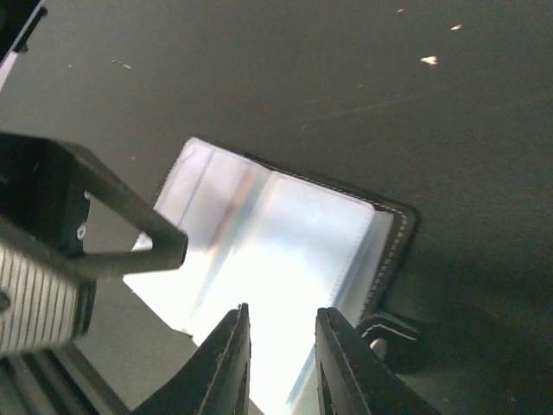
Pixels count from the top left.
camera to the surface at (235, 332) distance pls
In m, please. About 0.074 m.
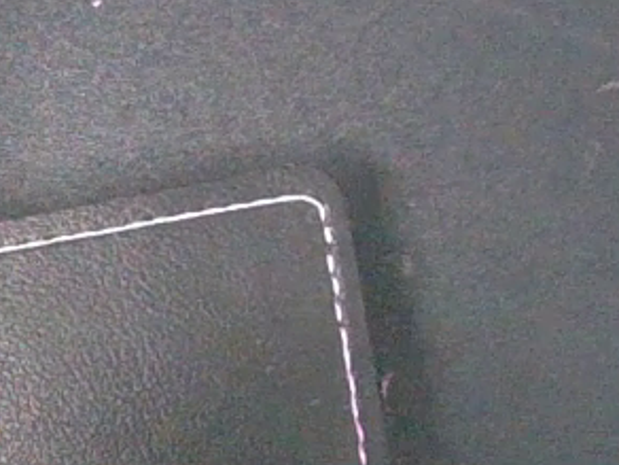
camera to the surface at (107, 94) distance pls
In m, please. About 0.116 m.
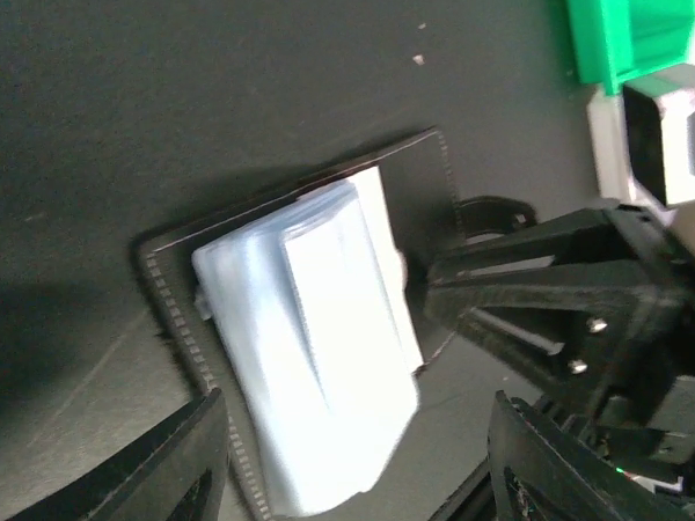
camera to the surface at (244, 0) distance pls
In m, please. About 0.145 m.
